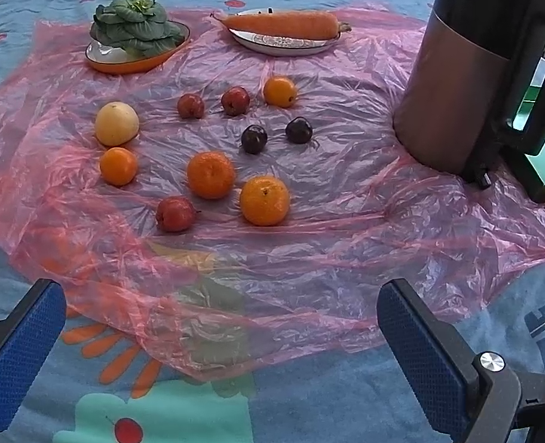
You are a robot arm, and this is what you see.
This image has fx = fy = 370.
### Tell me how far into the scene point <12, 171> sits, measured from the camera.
Roughly 30.2 cm.

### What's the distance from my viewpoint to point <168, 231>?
Estimated at 31.2 cm.

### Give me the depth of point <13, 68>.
I'd say 47.7 cm.

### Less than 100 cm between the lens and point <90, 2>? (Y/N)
Y

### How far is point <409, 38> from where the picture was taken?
Looks like 58.0 cm.

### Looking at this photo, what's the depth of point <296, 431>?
Looks like 22.1 cm.

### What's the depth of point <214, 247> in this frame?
I'd estimate 30.5 cm.

